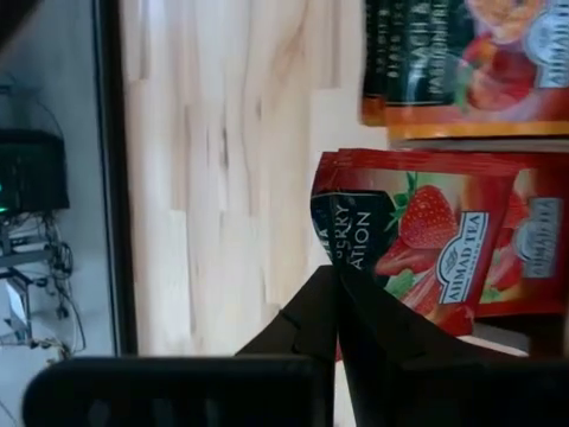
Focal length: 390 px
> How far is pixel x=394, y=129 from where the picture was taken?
13.4cm, roughly.
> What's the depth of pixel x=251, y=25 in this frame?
Somewhere near 26.7cm.
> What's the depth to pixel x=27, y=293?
Approximately 298.3cm.
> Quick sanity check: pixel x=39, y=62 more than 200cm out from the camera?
Yes
